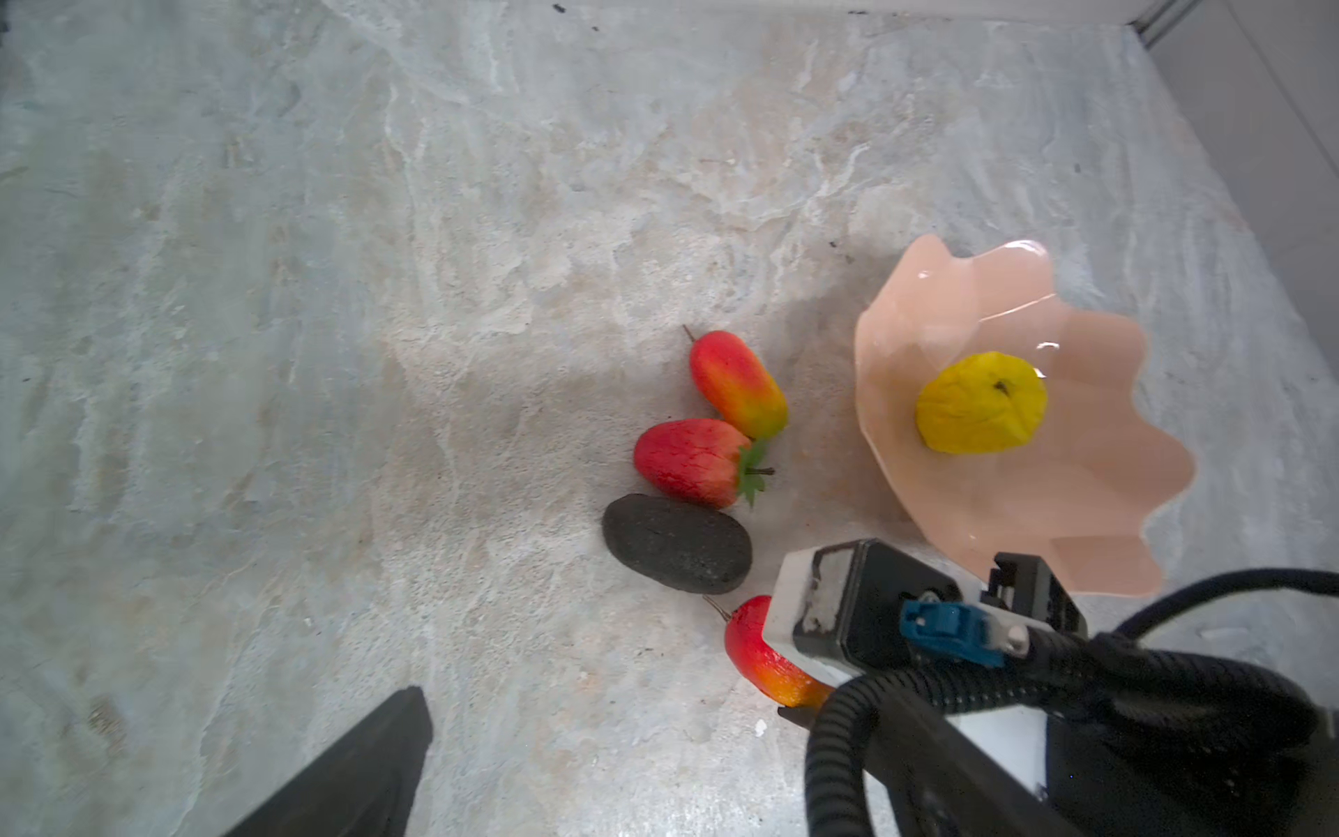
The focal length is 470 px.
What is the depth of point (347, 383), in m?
0.289
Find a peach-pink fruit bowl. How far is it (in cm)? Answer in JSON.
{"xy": [906, 289], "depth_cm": 36.1}
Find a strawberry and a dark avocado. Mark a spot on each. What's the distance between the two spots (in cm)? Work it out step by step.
Strawberry: at (689, 460), depth ≈ 29.7 cm
Dark avocado: at (678, 543), depth ≈ 27.7 cm
Offset across the image ≈ 4.5 cm
Depth offset = 29.7 - 27.7 = 2.0 cm
Straight-line distance = √(offset across the image² + depth offset²) = √(4.5² + 2.0²) = 4.9 cm
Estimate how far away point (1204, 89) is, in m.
0.551
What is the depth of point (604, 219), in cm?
35.1
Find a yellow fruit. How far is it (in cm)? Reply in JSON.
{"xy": [981, 402], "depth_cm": 32.4}
